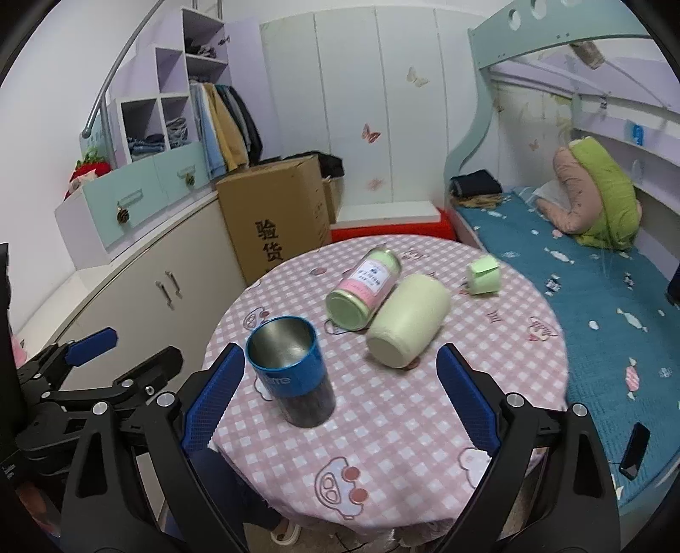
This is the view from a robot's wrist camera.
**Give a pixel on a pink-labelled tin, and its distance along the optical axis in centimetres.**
[366, 289], 35.4cm

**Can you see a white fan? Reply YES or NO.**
NO.

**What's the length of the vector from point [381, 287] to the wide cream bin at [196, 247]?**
No wide cream bin in view, so I can't say.

